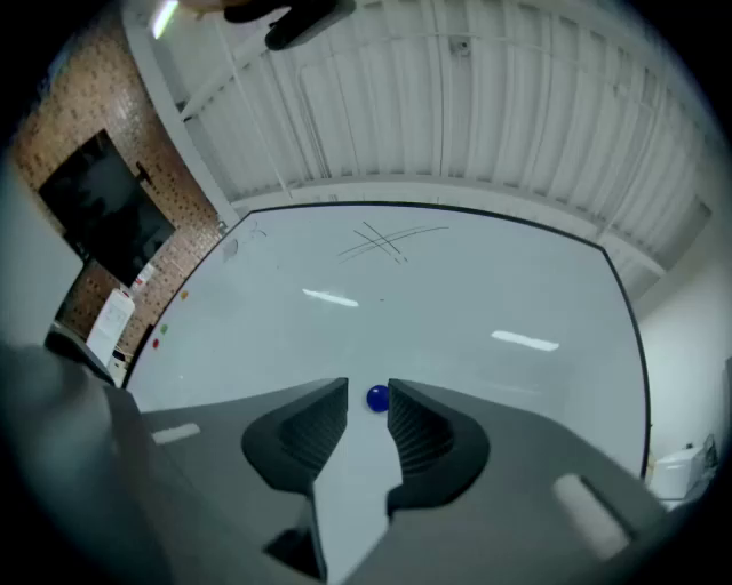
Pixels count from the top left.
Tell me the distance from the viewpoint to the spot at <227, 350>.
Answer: 0.248 m
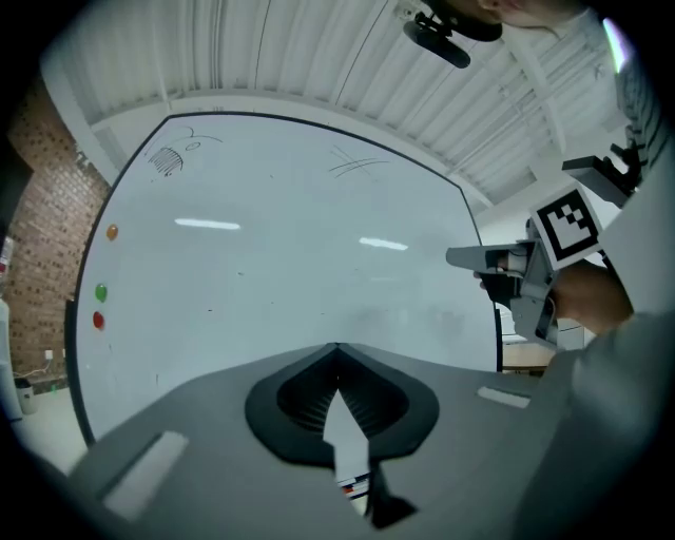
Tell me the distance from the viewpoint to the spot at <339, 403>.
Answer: 0.219 m
